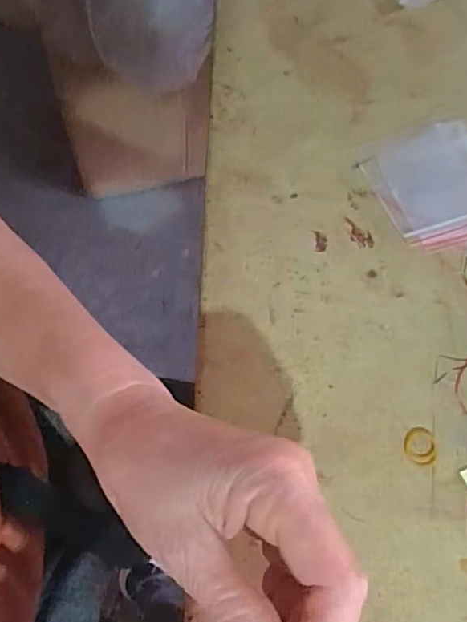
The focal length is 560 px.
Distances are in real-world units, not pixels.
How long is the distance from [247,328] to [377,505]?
4.81 inches

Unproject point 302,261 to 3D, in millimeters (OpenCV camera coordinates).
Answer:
(43, -30, 353)

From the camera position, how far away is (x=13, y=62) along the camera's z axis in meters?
0.888

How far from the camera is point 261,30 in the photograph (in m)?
0.425

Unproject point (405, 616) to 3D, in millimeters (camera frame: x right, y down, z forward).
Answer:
(87, 156, 277)

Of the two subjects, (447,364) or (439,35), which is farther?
(439,35)

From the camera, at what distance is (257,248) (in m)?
0.352

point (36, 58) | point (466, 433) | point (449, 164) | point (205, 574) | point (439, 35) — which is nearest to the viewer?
point (205, 574)

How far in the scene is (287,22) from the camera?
17.20 inches

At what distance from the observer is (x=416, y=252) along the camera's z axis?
1.189ft

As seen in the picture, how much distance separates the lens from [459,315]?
348 mm

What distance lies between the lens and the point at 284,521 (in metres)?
0.187

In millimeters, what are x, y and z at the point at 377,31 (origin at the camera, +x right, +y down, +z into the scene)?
(105, -204, 435)

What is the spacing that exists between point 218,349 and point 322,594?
164 mm

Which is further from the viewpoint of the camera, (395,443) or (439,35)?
(439,35)

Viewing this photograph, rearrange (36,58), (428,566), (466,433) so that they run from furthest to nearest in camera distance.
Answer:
(36,58)
(466,433)
(428,566)

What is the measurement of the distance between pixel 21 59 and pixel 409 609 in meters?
0.911

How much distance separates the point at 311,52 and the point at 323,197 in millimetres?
123

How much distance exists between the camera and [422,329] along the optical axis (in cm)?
34.3

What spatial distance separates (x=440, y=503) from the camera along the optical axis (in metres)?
0.302

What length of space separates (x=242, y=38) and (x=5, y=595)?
426 mm

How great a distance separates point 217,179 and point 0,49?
68.7 centimetres

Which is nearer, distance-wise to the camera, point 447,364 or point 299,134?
point 447,364
